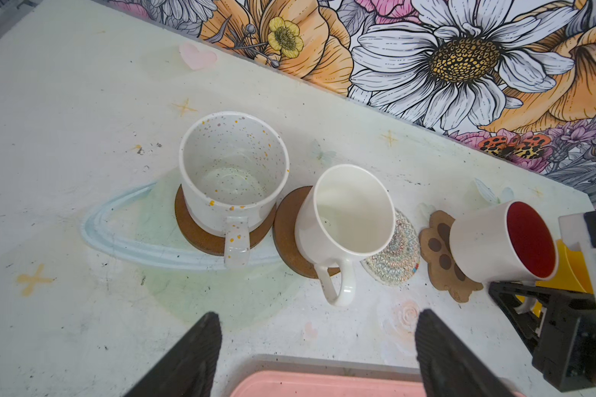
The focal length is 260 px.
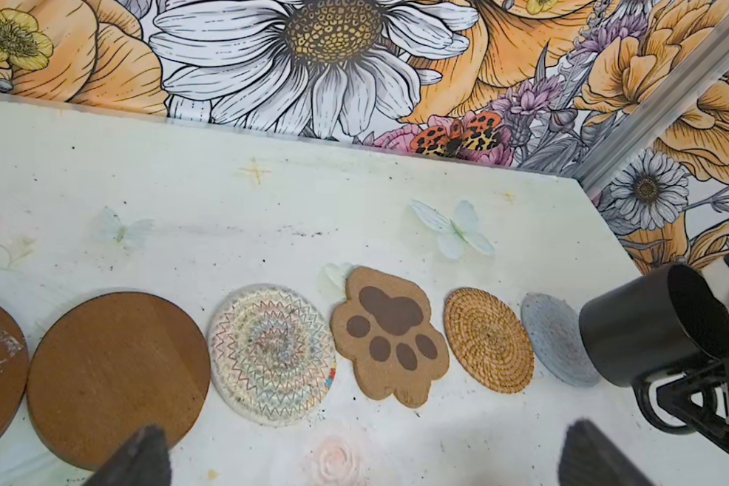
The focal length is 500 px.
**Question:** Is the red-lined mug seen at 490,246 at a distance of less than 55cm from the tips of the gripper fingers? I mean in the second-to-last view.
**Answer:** yes

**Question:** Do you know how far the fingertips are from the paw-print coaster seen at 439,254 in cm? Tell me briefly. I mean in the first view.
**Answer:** My estimate: 33.9cm.

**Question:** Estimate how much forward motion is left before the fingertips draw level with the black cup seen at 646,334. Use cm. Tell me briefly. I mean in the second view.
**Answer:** Roughly 26.8cm ahead of the tips.

